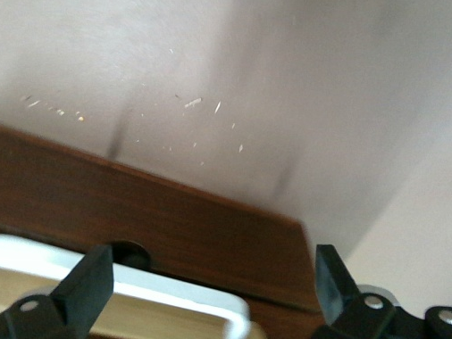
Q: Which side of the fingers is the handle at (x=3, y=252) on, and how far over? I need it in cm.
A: Left: 11.4 cm
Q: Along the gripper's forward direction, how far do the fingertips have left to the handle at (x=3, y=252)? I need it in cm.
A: Around 1.9 cm
